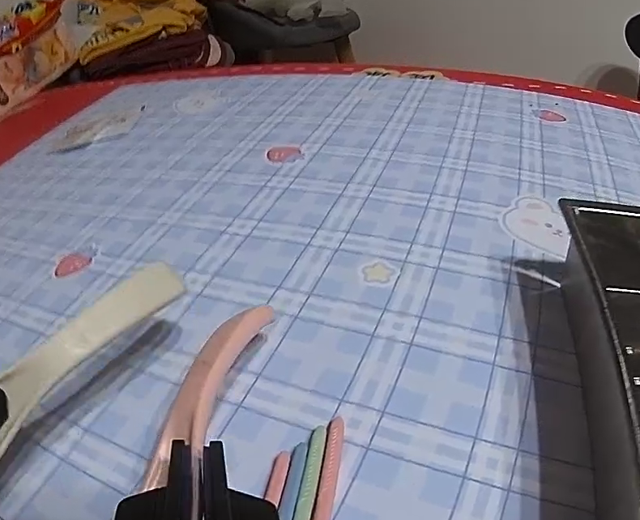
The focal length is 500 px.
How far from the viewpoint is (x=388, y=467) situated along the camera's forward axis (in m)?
0.156

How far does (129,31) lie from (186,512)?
86.6 cm

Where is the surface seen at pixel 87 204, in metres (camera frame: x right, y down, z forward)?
(-0.165, -0.044, 0.333)

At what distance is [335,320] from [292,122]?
0.764ft

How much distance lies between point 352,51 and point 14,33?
771mm

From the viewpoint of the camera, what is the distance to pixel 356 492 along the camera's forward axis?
149 mm

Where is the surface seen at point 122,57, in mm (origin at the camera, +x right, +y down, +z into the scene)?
(-303, -346, 732)

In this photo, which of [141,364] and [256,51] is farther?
[256,51]

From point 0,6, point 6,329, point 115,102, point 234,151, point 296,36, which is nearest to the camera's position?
point 6,329

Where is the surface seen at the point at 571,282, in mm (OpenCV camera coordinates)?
(112, 6, 200)

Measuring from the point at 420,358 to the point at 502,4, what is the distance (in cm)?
111.3

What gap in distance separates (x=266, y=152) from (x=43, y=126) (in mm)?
346

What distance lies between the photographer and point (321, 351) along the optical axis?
20.0 centimetres

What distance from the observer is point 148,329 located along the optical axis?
0.720 feet

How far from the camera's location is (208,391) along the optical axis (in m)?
0.160

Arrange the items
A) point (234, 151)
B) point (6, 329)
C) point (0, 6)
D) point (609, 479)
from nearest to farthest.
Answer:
point (609, 479) < point (6, 329) < point (234, 151) < point (0, 6)

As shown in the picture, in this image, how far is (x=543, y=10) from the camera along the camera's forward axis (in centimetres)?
97.6

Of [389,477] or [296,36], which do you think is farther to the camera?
[296,36]

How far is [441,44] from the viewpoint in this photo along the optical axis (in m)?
1.122

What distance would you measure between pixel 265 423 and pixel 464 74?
0.417 m

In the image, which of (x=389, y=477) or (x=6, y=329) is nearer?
(x=389, y=477)

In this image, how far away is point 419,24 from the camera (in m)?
1.109

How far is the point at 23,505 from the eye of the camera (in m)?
0.145
